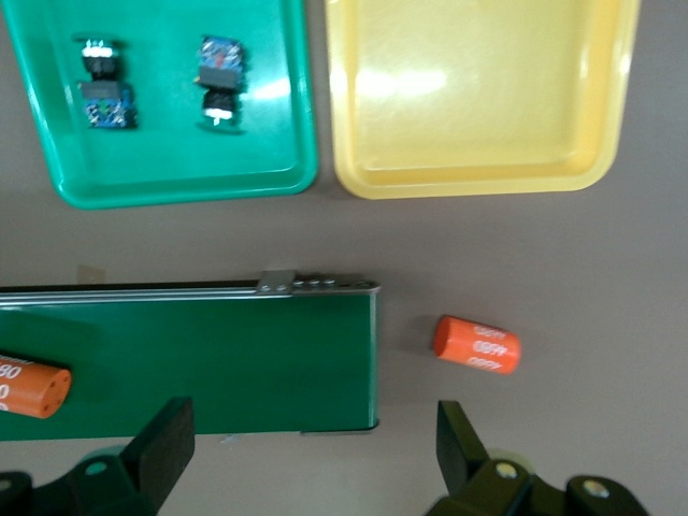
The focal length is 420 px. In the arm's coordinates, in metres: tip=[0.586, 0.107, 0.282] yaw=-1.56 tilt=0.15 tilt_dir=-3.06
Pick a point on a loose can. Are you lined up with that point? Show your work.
Loose can: at (476, 344)
Going straight down, the gripper lands at: (330, 245)
Offset right in the image ≈ 0.151 m
Offset up in the image ≈ -0.102 m
Image right, in the arm's axes = (cos(yaw), sin(yaw)) = (cos(-1.56), sin(-1.56)) = (0.011, -1.000)
Image up, in the arm's axes = (-sin(yaw), cos(yaw)) = (1.000, 0.011)
Move = offset right × image right + offset up × image up = 0.151 × (0.011, -1.000) + (-0.102) × (1.000, 0.011) = (-0.100, -0.152) m
Target = tip + move = (0.586, 0.107) + (-0.100, -0.152) = (0.486, -0.045) m
Distance to move = √((-0.100)² + (-0.152)²) = 0.182 m
Lined up (within 0.02 m)? 0.182 ≥ 0.02, so no
